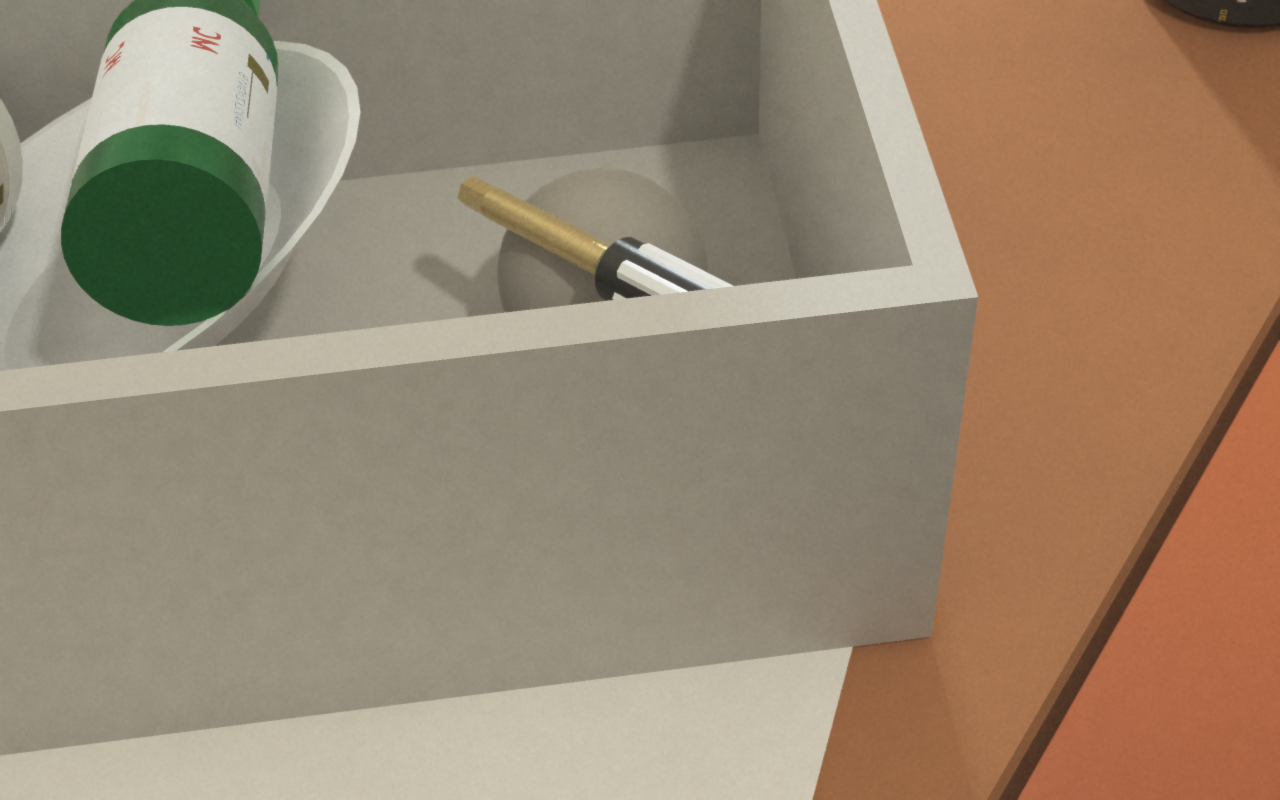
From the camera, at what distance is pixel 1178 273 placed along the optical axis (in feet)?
1.888

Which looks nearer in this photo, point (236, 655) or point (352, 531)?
point (352, 531)

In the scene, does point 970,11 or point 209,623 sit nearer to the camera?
point 209,623

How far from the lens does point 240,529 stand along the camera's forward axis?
42.7cm

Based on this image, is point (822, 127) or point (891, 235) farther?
point (822, 127)

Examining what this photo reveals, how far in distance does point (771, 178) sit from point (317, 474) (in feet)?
0.742

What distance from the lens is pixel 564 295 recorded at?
51.1cm

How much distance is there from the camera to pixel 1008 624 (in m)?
0.496

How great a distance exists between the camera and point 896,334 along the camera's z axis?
0.408 metres

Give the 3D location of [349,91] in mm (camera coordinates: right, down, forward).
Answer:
(-72, -76, 493)

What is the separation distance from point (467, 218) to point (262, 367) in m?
0.204

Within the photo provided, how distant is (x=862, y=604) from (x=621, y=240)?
10.6 centimetres

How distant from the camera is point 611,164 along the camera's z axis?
23.91 inches

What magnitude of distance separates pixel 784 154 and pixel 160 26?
18.4cm

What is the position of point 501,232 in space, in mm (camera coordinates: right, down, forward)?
(-41, -50, 589)

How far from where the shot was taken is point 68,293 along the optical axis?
0.517 m

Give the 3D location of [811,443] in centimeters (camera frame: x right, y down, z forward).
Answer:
(3.7, 0.9, 43.1)

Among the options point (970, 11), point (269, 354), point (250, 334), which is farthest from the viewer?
point (970, 11)

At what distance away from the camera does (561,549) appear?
447mm

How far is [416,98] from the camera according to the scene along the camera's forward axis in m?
0.587

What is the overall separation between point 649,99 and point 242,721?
22.8 centimetres

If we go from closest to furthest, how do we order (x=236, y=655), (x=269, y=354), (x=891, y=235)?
(x=269, y=354)
(x=891, y=235)
(x=236, y=655)

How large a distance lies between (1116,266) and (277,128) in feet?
0.795
